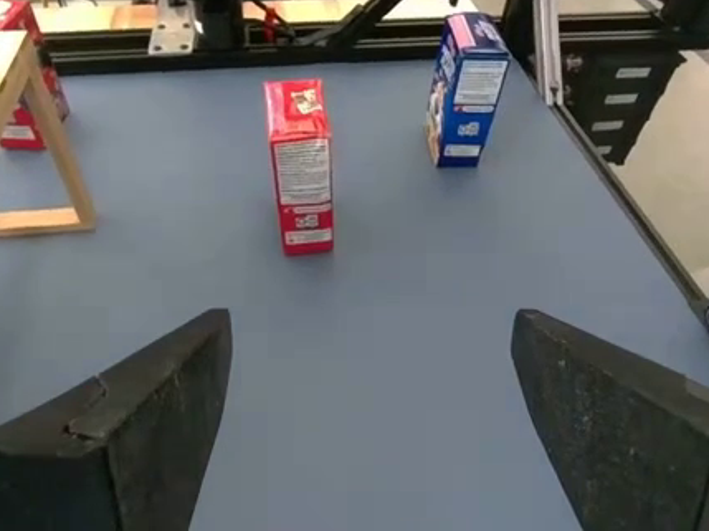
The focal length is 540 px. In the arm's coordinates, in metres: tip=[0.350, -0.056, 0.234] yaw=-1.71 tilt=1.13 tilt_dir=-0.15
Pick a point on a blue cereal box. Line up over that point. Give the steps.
Blue cereal box: at (473, 53)
Spot straight below the gripper: below the picture
Error right in the picture ≈ 0.111 m
Error up in the picture ≈ 0.347 m
Picture right, in the arm's axes = (cos(yaw), sin(yaw)) = (cos(-1.71), sin(-1.71)) = (-0.139, -0.990)
Picture up, in the arm's axes = (-sin(yaw), cos(yaw)) = (0.990, -0.139)
Move = error right * picture right + error up * picture up = 0.111 * (-0.139, -0.990) + 0.347 * (0.990, -0.139) = (0.328, -0.158) m
Target = tip + move = (0.350, -0.056) + (0.328, -0.158) = (0.678, -0.214) m
Length of the move = sqrt(0.328^2 + (-0.158)^2) = 0.364 m
Lined up before moving (within 0.02 m)? 0.364 >= 0.02, so no
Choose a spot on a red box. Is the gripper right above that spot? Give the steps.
Red box: at (296, 114)
Spot straight below the gripper: below the picture
Error right in the picture ≈ -0.028 m
Error up in the picture ≈ 0.251 m
Picture right, in the arm's axes = (cos(yaw), sin(yaw)) = (cos(-1.71), sin(-1.71)) = (-0.139, -0.990)
Picture up, in the arm's axes = (-sin(yaw), cos(yaw)) = (0.990, -0.139)
Move = error right * picture right + error up * picture up = -0.028 * (-0.139, -0.990) + 0.251 * (0.990, -0.139) = (0.252, -0.007) m
Target = tip + move = (0.350, -0.056) + (0.252, -0.007) = (0.602, -0.063) m
Length of the move = sqrt(0.252^2 + (-0.007)^2) = 0.252 m
Lined up (within 0.02 m)? 0.252 >= 0.02, so no
